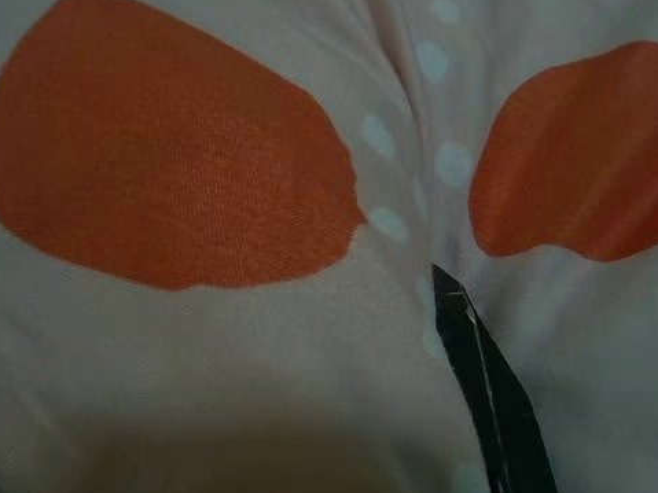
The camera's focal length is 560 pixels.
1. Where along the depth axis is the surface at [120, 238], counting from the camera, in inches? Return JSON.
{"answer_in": 2.7}
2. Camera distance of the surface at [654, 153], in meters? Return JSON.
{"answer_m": 0.093}
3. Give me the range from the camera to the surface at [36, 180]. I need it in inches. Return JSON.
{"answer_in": 2.8}
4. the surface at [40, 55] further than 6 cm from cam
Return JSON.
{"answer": true}
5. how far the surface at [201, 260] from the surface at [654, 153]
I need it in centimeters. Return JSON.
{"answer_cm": 7.8}
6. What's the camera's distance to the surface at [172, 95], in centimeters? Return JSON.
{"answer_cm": 7.5}
